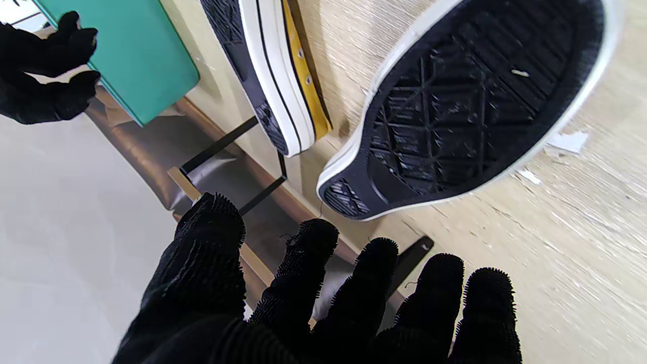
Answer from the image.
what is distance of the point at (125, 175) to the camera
0.632 metres
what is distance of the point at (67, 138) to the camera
0.648 metres
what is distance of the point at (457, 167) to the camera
0.146 metres
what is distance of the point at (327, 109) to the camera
0.293 metres
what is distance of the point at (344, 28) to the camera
0.205 metres
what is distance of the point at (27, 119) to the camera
0.230 metres
